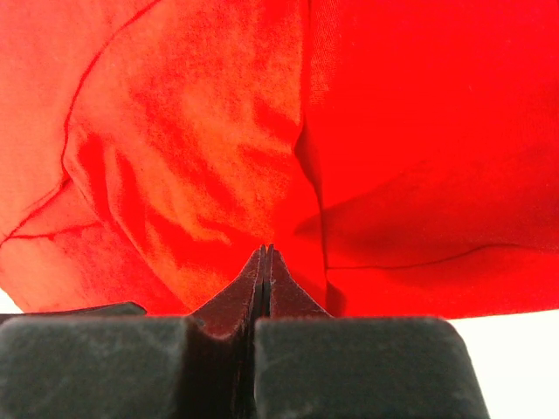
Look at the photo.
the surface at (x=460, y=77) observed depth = 101 mm
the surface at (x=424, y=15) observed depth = 98 mm
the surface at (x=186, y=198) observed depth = 177 mm
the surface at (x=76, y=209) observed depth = 250 mm
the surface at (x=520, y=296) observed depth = 125 mm
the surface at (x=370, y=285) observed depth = 153 mm
